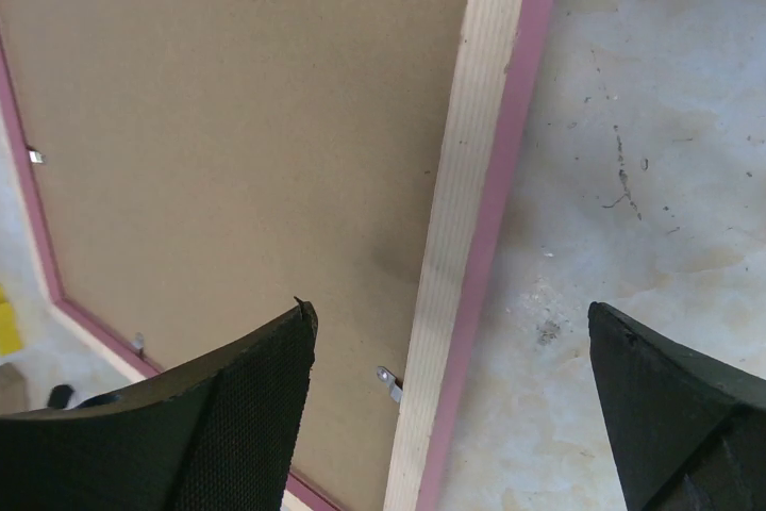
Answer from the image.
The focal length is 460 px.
Would the gripper have to move left or right to meet the brown backing board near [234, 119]? Use a full sentence.
For alignment with the brown backing board, the direction of travel is left.
I need the approach-axis distance from the fingertips to the brown backing board. Use a full sentence.
Along the gripper's pointing direction, the brown backing board lies ahead of the fingertips by 4.5 inches.
